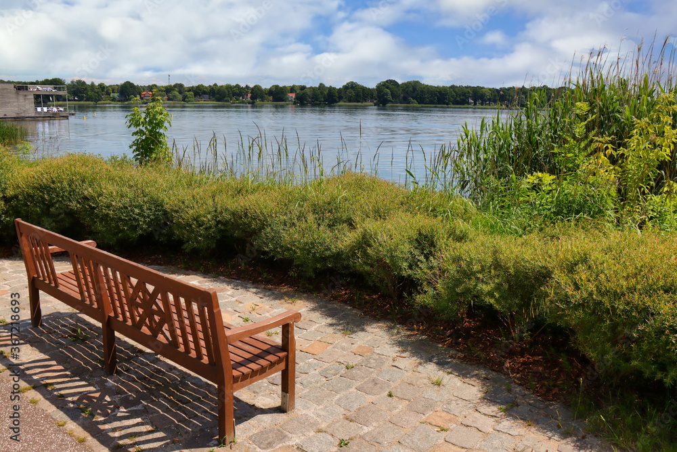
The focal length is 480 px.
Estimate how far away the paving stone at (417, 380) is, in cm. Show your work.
Edges: (403, 376), (429, 383)
True span ≈ 19.8 cm
Span in pixels = √((429 - 403)² + (383 - 376)²) = 27 px
Distance from the camera = focal length · true span / span in pixels = 480 · 19.8 / 27 = 352.0 cm
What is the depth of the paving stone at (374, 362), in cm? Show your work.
Edges: (362, 359), (390, 364)
True span ≈ 22.0 cm
Span in pixels = √((390 - 362)² + (364 - 359)²) = 28 px
Distance from the camera = focal length · true span / span in pixels = 480 · 22.0 / 28 = 377.1 cm
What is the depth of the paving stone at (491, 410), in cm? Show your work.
Edges: (476, 408), (503, 413)
True span ≈ 17.9 cm
Span in pixels = √((503 - 476)² + (413 - 408)²) = 27 px
Distance from the camera = focal length · true span / span in pixels = 480 · 17.9 / 27 = 318.2 cm
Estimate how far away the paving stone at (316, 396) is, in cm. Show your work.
Edges: (300, 396), (337, 394)
True span ≈ 24.9 cm
Span in pixels = √((337 - 300)² + (396 - 394)²) = 37 px
Distance from the camera = focal length · true span / span in pixels = 480 · 24.9 / 37 = 323.0 cm
